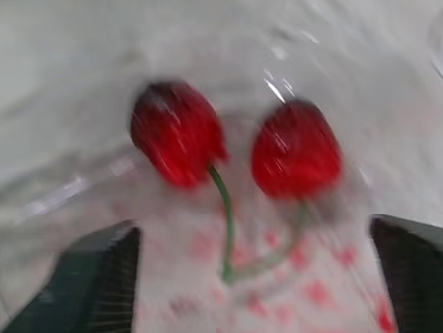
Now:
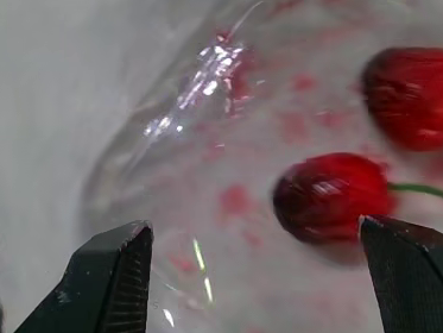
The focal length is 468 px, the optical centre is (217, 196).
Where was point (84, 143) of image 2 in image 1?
out of view
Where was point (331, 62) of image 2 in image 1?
[188, 229]
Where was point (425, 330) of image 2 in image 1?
on the gripper
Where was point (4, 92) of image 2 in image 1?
out of view
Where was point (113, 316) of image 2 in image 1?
on the gripper
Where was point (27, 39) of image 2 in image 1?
out of view
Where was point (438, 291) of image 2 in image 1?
on the gripper
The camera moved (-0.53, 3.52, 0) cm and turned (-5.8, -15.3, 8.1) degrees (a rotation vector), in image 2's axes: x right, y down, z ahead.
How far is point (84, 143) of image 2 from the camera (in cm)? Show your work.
Match in image 1: out of view, so can't triangulate
Estimated depth ≈ 16.4 cm
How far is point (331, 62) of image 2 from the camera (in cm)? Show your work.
Match in image 1: (188, 229)
Lens distortion: small
Without the rotation = (188, 229) rotated by (5.8, 15.3, -8.1) degrees = (316, 176)
Disparity in y = 176 − 62 = 114 px
Pixels from centre = 176 − 196 = -20 px
Depth = (focal length × move down − pixels from centre × move ahead) / disparity = (468 × 3.52 − (-20) × 0) / 114 = (1647.36 − 0) / 114 = 1647.36 / 114 = 14.5 cm
